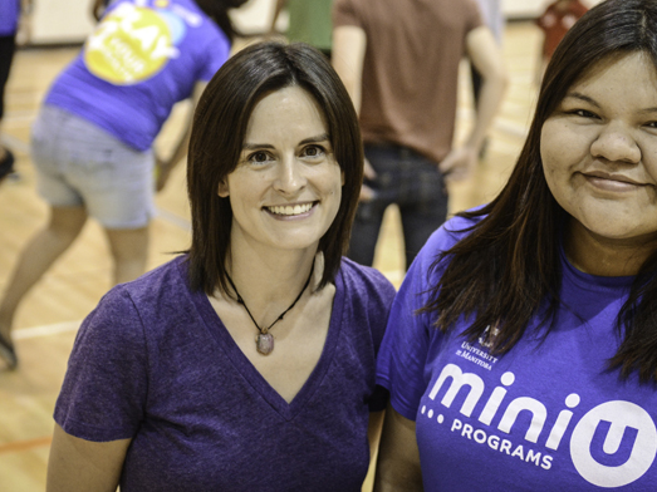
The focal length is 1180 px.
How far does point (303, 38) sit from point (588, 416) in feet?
19.3

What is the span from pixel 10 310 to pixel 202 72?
1.24 metres

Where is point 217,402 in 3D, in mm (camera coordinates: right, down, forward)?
(-161, 227, 1733)

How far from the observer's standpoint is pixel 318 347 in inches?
72.3

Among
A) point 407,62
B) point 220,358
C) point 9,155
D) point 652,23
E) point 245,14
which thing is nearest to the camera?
point 652,23

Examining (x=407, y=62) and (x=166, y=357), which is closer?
(x=166, y=357)

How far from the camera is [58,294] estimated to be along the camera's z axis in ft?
18.0

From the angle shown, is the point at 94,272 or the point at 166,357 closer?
the point at 166,357

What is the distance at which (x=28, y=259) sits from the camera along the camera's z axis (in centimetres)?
422

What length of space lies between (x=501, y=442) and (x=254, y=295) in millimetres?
473

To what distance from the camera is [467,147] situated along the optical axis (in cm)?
414

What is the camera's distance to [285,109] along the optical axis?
5.69ft

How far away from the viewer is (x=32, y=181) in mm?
7459

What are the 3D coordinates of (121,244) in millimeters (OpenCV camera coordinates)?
(-723, -7, 4112)

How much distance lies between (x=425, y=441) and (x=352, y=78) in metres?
2.40

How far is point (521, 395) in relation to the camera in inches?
60.8

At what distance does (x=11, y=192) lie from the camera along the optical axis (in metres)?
7.18

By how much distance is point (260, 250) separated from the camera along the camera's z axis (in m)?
1.81

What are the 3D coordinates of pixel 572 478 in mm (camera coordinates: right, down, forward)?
(302, 288, 1480)

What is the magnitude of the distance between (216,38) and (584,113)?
97.2 inches

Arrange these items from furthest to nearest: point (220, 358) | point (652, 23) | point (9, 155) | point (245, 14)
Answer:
point (245, 14), point (9, 155), point (220, 358), point (652, 23)

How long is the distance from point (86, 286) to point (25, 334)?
67 cm

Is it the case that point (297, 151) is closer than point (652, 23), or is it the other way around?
point (652, 23)
